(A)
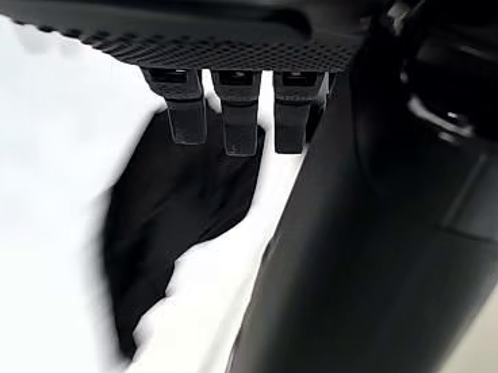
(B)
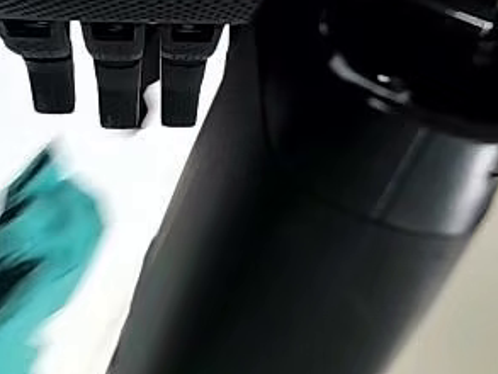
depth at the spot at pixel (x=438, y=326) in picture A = 7.3 centimeters
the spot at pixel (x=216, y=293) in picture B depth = 7.6 centimeters
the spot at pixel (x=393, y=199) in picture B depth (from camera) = 6.3 centimeters
